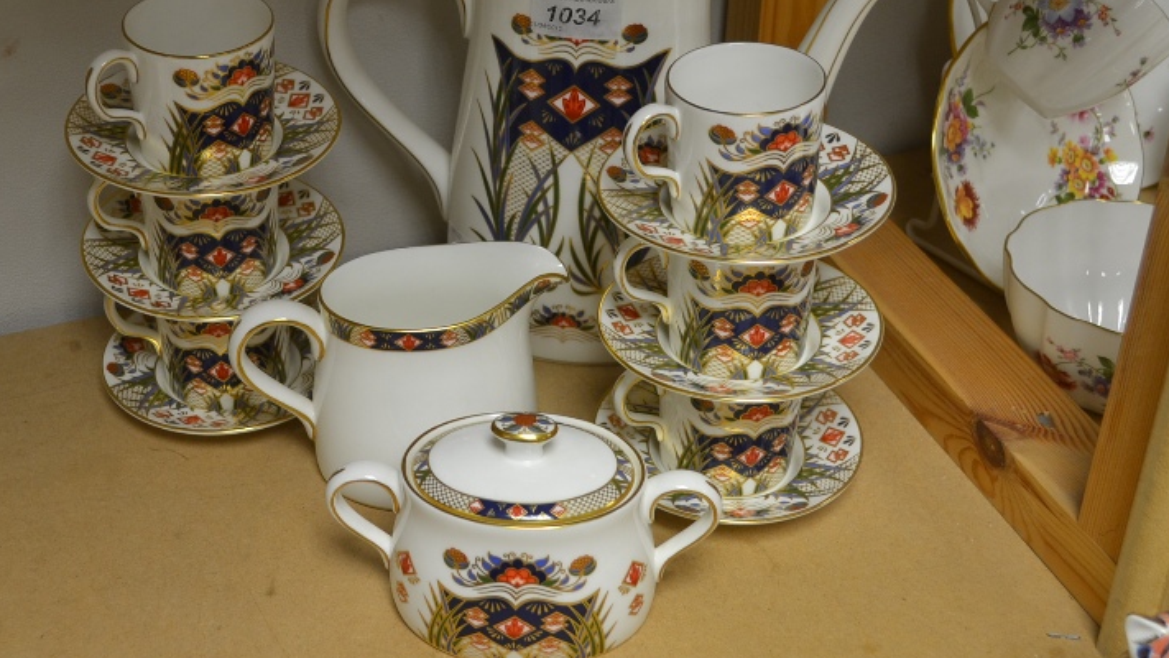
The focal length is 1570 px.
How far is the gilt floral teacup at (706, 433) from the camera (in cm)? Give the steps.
Edges: (613, 410), (801, 441)
Physical span ≈ 10.3 cm
Span in pixels = √((801 − 613)² + (441 − 410)²) = 191 px
Depth = focal length × physical span / span in pixels = 1570 × 10.3 / 191 = 84.7 cm
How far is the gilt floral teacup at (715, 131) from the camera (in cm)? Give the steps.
Edges: (622, 146), (820, 146)
Physical span ≈ 9.9 cm
Span in pixels = 820 − 622 = 198 px
Depth = focal length × physical span / span in pixels = 1570 × 9.9 / 198 = 78.5 cm
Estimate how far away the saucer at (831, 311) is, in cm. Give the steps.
Edges: (608, 350), (882, 321)
Physical span ≈ 14.8 cm
Span in pixels = √((882 − 608)² + (350 − 321)²) = 276 px
Depth = focal length × physical span / span in pixels = 1570 × 14.8 / 276 = 84.2 cm
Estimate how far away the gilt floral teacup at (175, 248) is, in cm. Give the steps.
Edges: (95, 224), (283, 229)
Physical span ≈ 10.7 cm
Span in pixels = √((283 − 95)² + (229 − 224)²) = 188 px
Depth = focal length × physical span / span in pixels = 1570 × 10.7 / 188 = 89.4 cm
